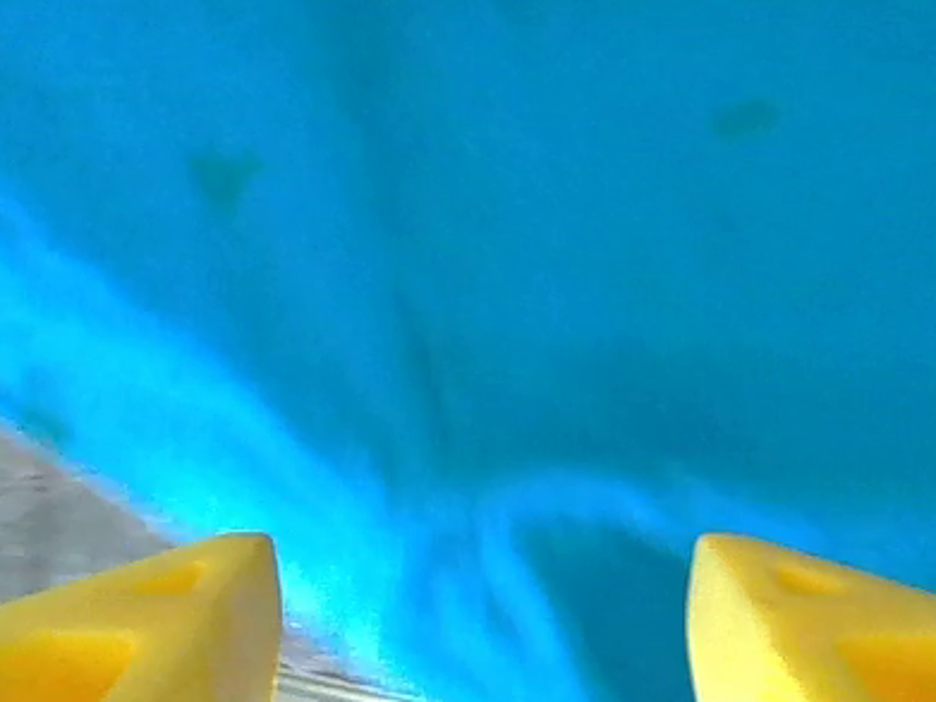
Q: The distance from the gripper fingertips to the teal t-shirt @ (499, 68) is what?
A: The teal t-shirt @ (499, 68) lies roughly 0.141 m from the fingertips.
